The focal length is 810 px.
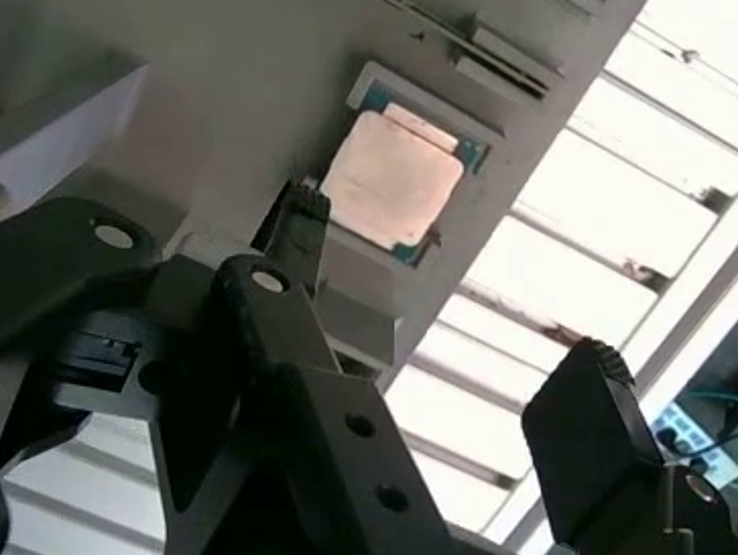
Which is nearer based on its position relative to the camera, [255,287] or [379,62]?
[255,287]

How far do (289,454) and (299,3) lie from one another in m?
0.23

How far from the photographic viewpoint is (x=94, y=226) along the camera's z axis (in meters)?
0.11

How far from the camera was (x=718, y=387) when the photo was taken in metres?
1.28

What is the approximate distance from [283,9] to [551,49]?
95 mm

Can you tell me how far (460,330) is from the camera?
346mm

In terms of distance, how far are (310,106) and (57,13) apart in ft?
0.31

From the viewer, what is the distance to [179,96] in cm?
30.2

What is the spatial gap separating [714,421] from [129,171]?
47.80 inches

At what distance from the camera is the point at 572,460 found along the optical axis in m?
0.14

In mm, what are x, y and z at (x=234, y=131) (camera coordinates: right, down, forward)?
(-50, -54, 306)

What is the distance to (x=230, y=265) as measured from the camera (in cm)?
11.7

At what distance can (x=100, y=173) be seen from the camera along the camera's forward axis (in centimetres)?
31.5

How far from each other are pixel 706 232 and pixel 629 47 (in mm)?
82

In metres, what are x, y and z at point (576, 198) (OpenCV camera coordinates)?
(0.081, -0.031, 0.317)

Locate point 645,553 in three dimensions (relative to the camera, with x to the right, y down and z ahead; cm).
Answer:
(3.6, 3.6, 10.2)

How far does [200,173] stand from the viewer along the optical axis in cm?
31.3

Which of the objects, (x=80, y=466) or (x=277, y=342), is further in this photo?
(x=80, y=466)

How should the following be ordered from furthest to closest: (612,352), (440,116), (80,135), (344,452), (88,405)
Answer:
(440,116) > (80,135) > (612,352) > (88,405) > (344,452)

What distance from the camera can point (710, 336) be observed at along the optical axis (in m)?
0.34

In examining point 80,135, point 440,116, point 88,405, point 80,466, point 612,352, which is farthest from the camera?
point 80,466

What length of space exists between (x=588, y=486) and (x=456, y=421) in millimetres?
236

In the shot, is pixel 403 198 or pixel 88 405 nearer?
pixel 88 405
